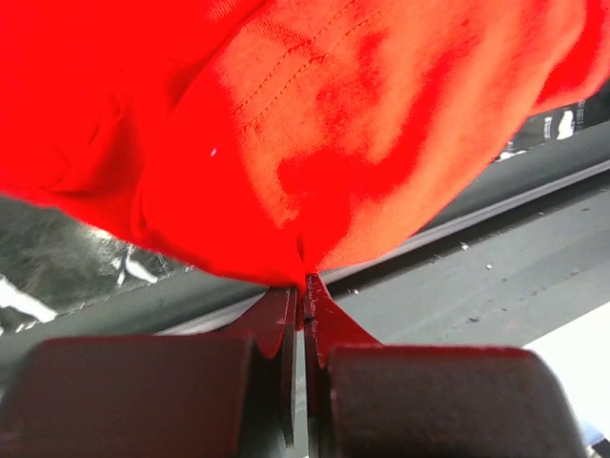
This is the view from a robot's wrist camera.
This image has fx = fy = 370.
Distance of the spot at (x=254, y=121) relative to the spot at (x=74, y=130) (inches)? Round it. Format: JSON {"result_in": 2}
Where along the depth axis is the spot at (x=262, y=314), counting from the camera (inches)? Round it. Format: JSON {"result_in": 4}
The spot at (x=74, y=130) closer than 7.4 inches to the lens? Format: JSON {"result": true}
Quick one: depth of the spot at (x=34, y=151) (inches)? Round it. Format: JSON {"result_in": 4}
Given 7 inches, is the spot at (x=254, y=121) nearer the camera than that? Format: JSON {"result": true}
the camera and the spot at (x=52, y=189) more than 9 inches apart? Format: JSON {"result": false}
